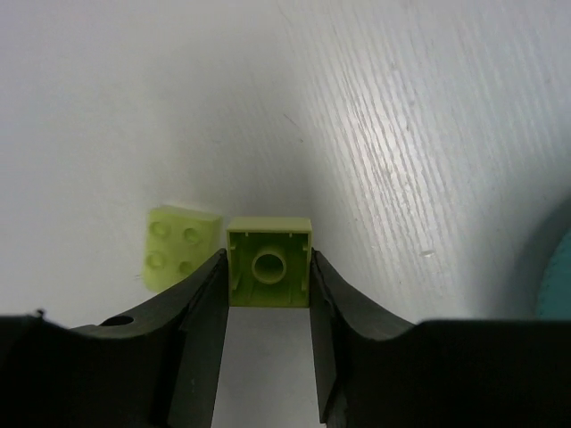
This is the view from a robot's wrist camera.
[INFO] 3D distance between the spot at (55, 160) and the spot at (317, 148): 6 inches
[INFO] deeper object, the spot at (121, 266) vs the spot at (556, 235): the spot at (121, 266)
[INFO] range to the spot at (472, 18): 6 inches
[INFO] the spot at (337, 54) range from camera: 6 inches
